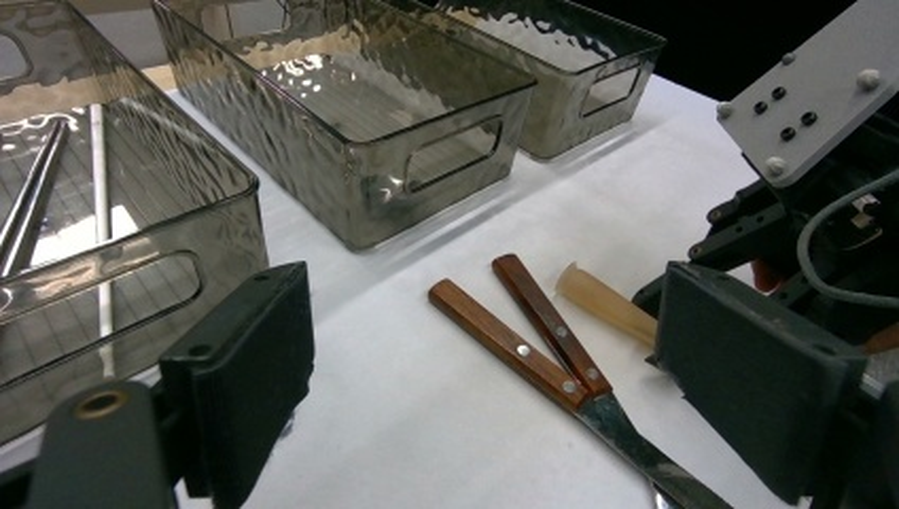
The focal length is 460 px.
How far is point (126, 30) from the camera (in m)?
0.385
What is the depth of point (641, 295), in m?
0.257
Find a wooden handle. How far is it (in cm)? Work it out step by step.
Position in the image: (448, 297)
Edge pixels: (433, 286), (580, 404)
Apparent size = √((580 - 433)² + (404 - 286)²) = 189 px
Physical size ≈ 9.6 cm
Distance = focal length · physical size / apparent size = 460 · 9.6 / 189 = 23.4 cm
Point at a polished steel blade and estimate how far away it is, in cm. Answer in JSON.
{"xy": [603, 416], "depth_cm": 21.2}
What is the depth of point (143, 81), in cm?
25.1
